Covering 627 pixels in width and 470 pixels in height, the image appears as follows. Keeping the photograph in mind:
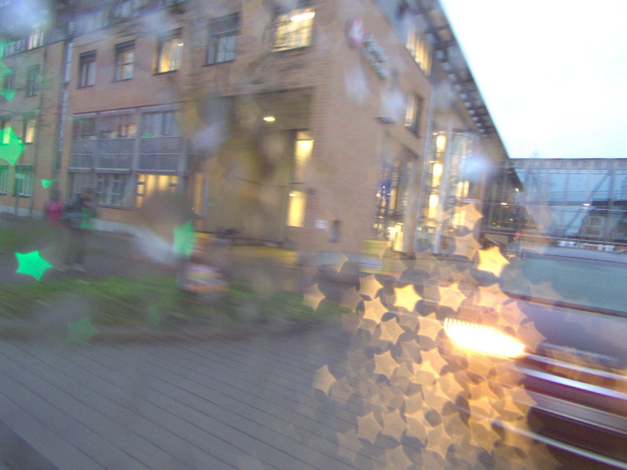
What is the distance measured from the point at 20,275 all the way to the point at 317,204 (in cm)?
913

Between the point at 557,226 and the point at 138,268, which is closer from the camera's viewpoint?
the point at 138,268

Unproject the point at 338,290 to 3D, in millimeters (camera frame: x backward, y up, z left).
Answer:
(-9516, -1318, -635)

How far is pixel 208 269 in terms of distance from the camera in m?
5.78

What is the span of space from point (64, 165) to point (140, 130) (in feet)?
24.8

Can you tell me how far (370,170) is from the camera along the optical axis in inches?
705

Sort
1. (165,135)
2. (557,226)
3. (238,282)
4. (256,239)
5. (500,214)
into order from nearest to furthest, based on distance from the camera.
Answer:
(238,282)
(165,135)
(256,239)
(557,226)
(500,214)

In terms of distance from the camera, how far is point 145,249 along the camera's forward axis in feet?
48.1

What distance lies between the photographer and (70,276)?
26.6 ft

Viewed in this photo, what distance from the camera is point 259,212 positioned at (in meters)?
21.9

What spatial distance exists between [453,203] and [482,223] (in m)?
5.26

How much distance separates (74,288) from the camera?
6515 mm

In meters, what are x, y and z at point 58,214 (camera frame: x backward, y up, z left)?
(-10.19, 0.51, 6.57)

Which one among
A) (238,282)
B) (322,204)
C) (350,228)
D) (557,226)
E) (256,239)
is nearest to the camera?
(238,282)

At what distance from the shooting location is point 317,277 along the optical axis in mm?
11529

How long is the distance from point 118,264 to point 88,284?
3172 mm

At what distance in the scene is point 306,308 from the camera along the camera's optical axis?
22.7 feet

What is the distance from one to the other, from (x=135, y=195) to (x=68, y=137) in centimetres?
787

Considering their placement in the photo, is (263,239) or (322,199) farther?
(263,239)

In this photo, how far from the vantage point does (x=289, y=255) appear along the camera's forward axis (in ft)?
57.4

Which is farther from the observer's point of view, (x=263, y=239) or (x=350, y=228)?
(x=263, y=239)

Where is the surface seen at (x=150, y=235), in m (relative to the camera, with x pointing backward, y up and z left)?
(-19.45, -0.04, 8.07)

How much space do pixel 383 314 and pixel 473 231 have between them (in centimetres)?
3845
